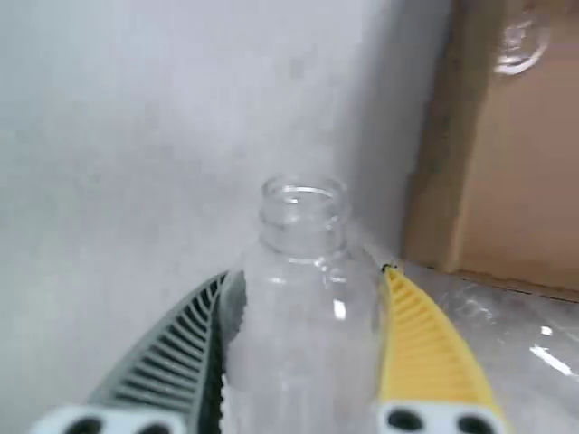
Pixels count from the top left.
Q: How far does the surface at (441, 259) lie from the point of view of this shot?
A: ~15.2cm
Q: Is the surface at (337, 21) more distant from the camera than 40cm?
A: No
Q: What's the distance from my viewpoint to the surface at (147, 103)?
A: ~19.5cm
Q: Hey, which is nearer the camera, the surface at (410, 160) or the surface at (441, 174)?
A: The surface at (441, 174)
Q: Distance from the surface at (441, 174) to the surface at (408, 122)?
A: ~4.5cm
